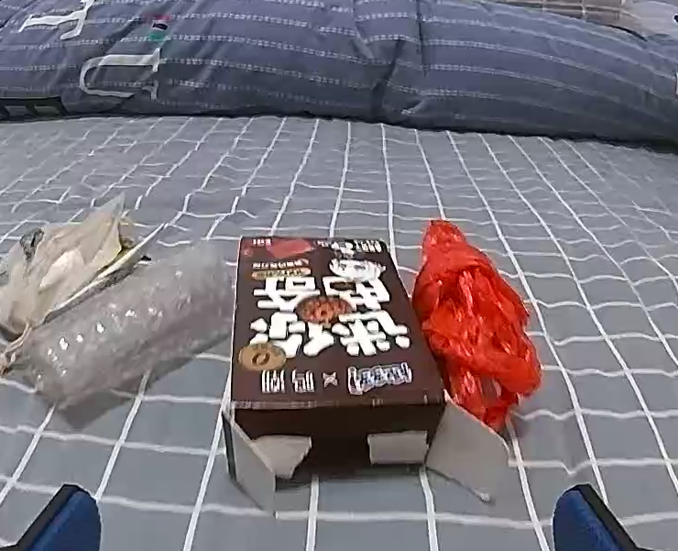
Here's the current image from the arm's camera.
- the long carton at pixel (333, 345) or the point at (507, 41) nearer camera: the long carton at pixel (333, 345)
- the folded quilt at pixel (318, 44) observed depth: 31 in
- deeper object, the plastic bag at pixel (474, 327) vs the point at (31, 200): the point at (31, 200)
- camera-to-point at (438, 243) distance: 15 in
